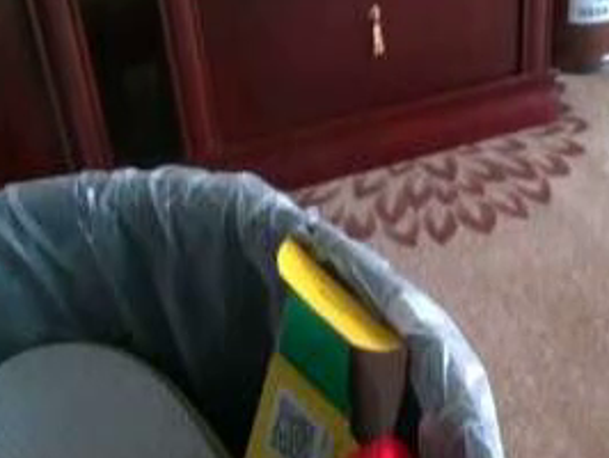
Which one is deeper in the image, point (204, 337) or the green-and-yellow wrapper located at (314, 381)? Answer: That would be point (204, 337).
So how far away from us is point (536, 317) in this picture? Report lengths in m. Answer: It's 0.859 meters away.
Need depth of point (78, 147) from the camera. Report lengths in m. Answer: Around 0.925 meters.
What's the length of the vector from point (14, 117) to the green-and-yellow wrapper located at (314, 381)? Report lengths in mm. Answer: It's about 779 millimeters.
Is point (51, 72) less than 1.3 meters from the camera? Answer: Yes
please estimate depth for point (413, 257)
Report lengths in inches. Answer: 38.3 inches, roughly.
